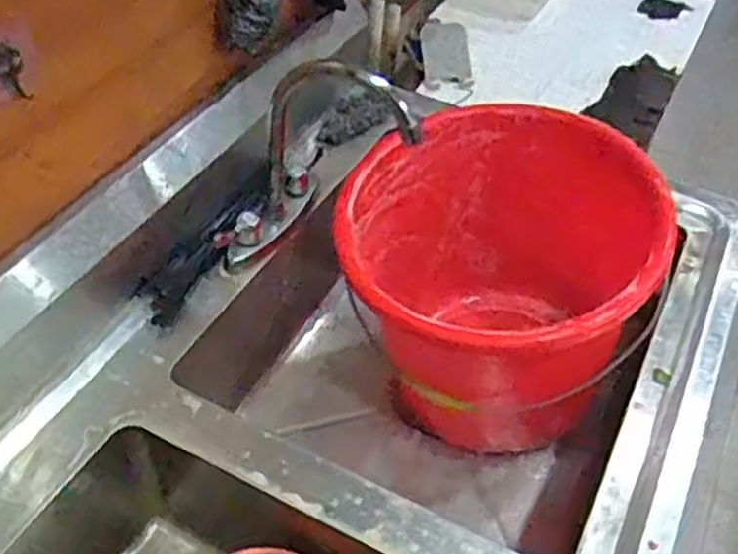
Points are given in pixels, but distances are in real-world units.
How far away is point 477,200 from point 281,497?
44.3 centimetres

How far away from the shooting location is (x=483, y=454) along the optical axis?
90.3 cm

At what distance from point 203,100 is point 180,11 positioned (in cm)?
10.3

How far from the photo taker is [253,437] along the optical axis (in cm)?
69.8

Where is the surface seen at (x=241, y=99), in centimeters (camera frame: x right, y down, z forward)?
(-13.7, -19.2, 85.0)

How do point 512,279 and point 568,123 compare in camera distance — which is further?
point 512,279

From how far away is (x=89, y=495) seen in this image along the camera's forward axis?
0.776 metres

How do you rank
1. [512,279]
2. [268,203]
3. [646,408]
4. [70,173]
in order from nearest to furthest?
[70,173] < [646,408] < [268,203] < [512,279]

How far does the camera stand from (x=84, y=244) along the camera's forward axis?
2.357ft

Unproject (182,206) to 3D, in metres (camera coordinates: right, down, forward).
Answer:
(-0.190, -0.072, 0.799)

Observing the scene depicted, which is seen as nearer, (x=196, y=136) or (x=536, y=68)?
(x=196, y=136)

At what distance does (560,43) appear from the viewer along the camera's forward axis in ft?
4.096

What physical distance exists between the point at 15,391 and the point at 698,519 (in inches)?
48.53

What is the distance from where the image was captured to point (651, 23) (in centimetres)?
122.7

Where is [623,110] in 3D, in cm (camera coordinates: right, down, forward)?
(35.0, -22.9, 108.5)

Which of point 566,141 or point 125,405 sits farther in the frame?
point 566,141

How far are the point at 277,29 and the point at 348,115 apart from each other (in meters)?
0.206

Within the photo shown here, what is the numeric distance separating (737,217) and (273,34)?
57.8 centimetres

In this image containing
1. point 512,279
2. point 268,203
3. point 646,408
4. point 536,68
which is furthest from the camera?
point 536,68

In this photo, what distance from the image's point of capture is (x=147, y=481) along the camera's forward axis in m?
0.770

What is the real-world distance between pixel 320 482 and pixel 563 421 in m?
0.320

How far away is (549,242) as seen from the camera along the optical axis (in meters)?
0.962

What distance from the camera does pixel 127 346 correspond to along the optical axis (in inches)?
29.60
